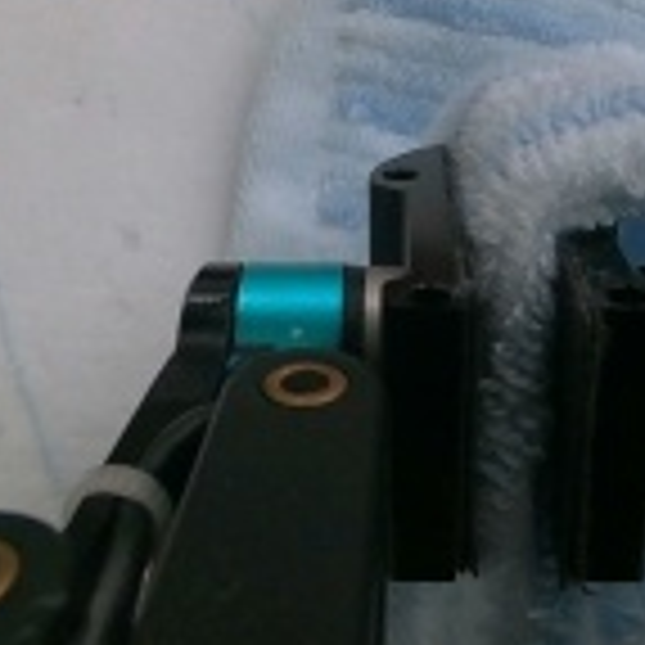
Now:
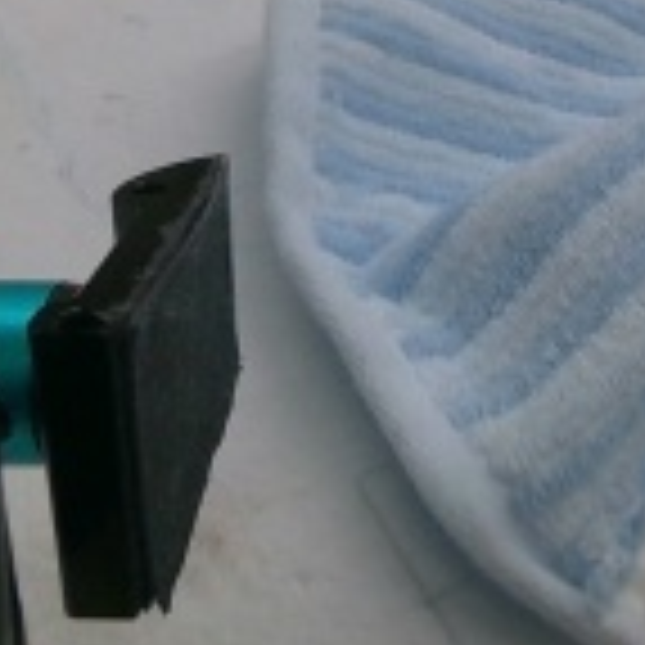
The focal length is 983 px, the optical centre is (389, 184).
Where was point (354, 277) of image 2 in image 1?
moved
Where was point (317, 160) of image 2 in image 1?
moved
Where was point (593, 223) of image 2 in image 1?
moved
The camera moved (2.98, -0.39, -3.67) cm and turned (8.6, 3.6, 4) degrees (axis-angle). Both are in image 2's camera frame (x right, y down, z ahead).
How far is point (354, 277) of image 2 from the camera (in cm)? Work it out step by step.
Match in image 1: it moved, so can't triangulate
Estimated depth ≈ 19.0 cm
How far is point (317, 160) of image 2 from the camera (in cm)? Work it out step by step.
Match in image 1: it moved, so can't triangulate
Estimated depth ≈ 21.1 cm
